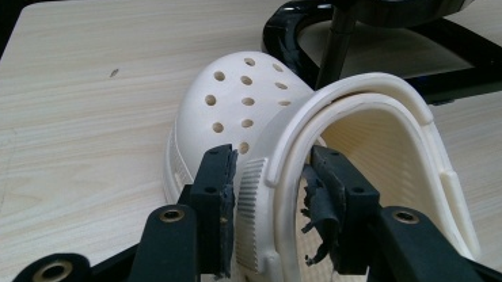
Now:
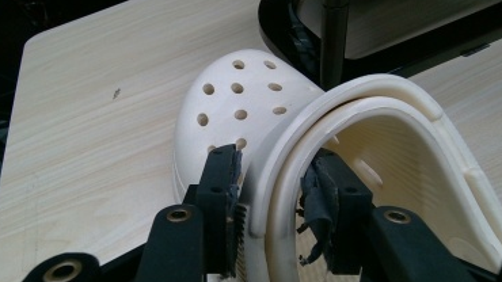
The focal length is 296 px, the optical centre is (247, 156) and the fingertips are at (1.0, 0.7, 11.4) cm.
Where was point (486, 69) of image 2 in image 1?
[449, 119]
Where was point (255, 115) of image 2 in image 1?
[262, 104]
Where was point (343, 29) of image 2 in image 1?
[343, 55]
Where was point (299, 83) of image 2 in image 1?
[301, 87]
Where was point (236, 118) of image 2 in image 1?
[244, 104]
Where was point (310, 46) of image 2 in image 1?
[303, 72]
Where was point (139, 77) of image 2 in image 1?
[139, 63]
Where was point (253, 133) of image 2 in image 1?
[259, 117]
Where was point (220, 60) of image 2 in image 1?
[232, 55]
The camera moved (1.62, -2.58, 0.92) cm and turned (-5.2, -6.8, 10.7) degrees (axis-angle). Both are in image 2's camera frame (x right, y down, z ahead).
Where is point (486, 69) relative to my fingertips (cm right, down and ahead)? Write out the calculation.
Same point in image 1: (449, 119)
Lens distortion: small
Without the rotation = (449, 119) rotated by (5.2, 6.8, -10.7) degrees = (496, 41)
Disparity in y = 41 − 69 = -28 px
Pixels from centre = 41 − 156 = -115 px
Depth = (focal length × move down − pixels from centre × move ahead) / disparity = (296 × (-2.58) − (-115) × 0.92) / (-28) = (-763.68 − (-105.8)) / (-28) = -657.88 / (-28) = 23.5 cm
Right of the camera ≈ 19.3 cm
Down from the camera ≈ -7.0 cm
Offset = (right, down, depth) − fingertips = (19.3, -7.0, 23.5) − (1.0, 0.7, 11.4) = (18.3, -7.7, 12.1) cm
Between the fingers? no
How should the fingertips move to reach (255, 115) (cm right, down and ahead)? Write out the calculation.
Same point in image 1: (262, 104)
Lens distortion: small
Without the rotation = (262, 104) rotated by (5.2, 6.8, -10.7) degrees = (285, 70)
Disparity in y = 70 − 115 = -45 px
Pixels from centre = 70 − 156 = -86 px
Depth = (focal length × move down − pixels from centre × move ahead) / disparity = (296 × (-2.58) − (-86) × 0.92) / (-45) = (-763.68 − (-79.12)) / (-45) = -684.56 / (-45) = 15.2 cm
Right of the camera = (x − centre x) × depth / focal length = (255 − 247) × 15.2 / 296 = 0.4 cm
Down from the camera = (y − centre y) × depth / focal length = (115 − 156) × 15.2 / 296 = -2.1 cm
Offset = (right, down, depth) − fingertips = (0.4, -2.1, 15.2) − (1.0, 0.7, 11.4) = (-0.6, -2.8, 3.8) cm
Between the fingers? no
